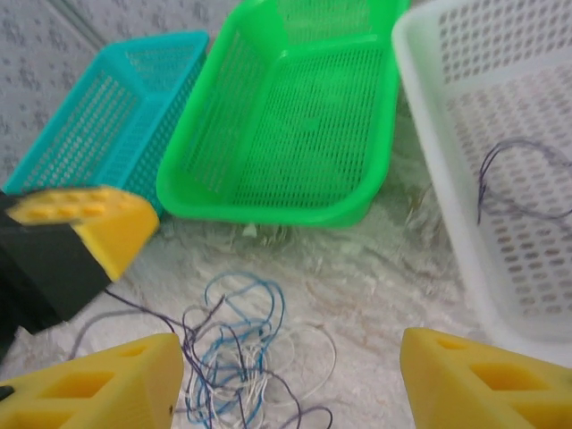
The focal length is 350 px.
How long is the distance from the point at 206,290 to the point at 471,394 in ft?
1.296

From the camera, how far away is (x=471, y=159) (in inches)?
14.34

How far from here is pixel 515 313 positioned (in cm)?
29.1

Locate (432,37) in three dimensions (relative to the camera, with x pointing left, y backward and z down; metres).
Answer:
(-0.154, -0.368, -0.188)

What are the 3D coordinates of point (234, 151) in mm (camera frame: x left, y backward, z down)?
(75, -496, -90)

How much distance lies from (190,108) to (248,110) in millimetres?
106

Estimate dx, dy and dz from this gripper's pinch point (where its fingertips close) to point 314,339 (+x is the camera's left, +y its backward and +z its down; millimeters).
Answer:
(-26, -258, 90)

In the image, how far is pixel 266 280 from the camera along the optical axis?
40.2 centimetres

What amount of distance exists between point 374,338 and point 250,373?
13.3 cm

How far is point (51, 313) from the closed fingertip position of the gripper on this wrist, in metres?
0.147

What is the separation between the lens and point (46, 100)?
0.755m

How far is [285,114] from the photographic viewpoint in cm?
50.6

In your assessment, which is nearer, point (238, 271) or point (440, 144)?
point (440, 144)

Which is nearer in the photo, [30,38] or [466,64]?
[466,64]

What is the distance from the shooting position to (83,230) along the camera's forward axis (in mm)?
159

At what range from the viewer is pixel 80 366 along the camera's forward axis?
0.072 m

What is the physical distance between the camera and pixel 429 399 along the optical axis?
3.04 inches

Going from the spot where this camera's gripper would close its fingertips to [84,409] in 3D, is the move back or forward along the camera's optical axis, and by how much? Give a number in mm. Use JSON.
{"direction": "back", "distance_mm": 36}

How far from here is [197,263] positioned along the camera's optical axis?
45.2cm

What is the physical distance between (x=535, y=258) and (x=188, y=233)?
0.396 metres

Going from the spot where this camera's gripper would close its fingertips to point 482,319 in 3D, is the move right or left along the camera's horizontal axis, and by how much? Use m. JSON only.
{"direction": "right", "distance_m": 0.119}

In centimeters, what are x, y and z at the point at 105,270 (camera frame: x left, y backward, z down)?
(8.9, -17.0, 2.7)

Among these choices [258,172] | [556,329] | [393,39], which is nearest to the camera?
[556,329]

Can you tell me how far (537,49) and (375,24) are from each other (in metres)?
0.204

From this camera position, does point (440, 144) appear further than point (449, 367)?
Yes

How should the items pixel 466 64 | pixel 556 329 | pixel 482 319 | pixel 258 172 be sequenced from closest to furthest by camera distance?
pixel 482 319 → pixel 556 329 → pixel 466 64 → pixel 258 172

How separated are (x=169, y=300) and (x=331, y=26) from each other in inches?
17.71
